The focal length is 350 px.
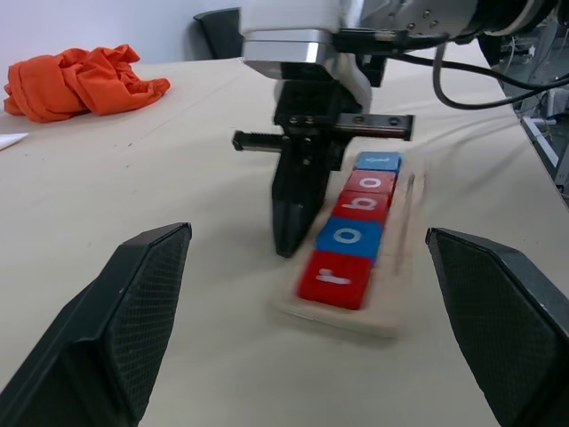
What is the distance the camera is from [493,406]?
0.07 metres

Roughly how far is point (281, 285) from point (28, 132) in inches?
19.08

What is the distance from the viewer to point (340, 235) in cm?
19.4

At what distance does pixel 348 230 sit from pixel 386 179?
0.219 ft

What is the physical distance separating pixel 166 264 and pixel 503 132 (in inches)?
13.28

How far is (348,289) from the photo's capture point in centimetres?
16.6

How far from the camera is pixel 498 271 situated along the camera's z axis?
0.07m

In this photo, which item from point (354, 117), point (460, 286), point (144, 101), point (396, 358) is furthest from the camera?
point (144, 101)

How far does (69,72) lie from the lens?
0.46m

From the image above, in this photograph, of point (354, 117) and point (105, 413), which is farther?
point (354, 117)

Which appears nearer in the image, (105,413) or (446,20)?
(105,413)

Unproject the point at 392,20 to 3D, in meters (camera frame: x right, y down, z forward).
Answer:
(0.065, -0.120, 0.211)

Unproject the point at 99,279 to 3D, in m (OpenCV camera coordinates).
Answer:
(-0.036, 0.012, 0.066)

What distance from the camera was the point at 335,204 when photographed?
0.22 m

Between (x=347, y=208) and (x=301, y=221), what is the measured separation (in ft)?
0.11

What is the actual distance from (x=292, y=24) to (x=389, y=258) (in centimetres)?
12.6

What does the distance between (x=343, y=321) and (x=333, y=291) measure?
15 millimetres

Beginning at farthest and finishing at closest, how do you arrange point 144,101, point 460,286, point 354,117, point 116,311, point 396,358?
1. point 144,101
2. point 354,117
3. point 396,358
4. point 460,286
5. point 116,311

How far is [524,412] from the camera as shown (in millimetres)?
64

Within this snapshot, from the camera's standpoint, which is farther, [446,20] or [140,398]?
[446,20]

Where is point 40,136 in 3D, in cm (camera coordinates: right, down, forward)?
(-32.6, -10.7, 45.9)

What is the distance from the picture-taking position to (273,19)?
15.6cm

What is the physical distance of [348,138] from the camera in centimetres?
22.5
